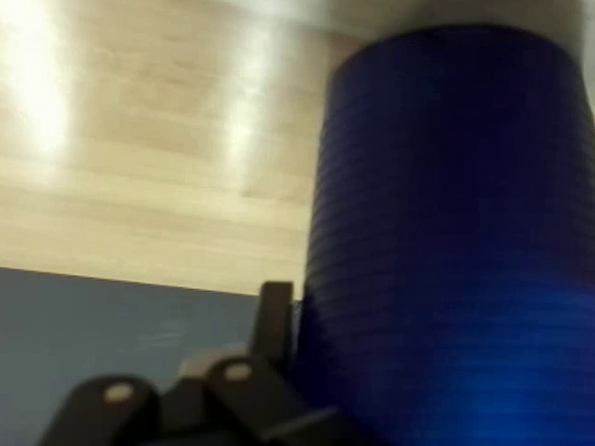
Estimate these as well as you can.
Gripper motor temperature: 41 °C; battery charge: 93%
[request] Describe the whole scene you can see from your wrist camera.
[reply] A large, dark blue ribbed cup takes up the right side of the view, close to the camera. Black gripper parts show at the bottom, next to it. Behind them are a shiny, light wood surface with bright reflections and a grey-blue area at the lower left.
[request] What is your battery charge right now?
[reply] It is at 93%.
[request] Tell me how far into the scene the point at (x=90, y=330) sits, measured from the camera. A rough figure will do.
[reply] 50 in
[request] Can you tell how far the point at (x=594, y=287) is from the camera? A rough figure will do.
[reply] 5 in
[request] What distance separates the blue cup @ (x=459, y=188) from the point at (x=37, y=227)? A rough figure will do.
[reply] 8 in
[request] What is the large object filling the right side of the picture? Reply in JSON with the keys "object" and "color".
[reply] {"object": "ribbed cup", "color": "blue"}
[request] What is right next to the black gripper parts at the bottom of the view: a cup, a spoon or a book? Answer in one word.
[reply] Cup
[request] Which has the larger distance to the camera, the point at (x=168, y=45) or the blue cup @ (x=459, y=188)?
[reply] The point at (x=168, y=45)
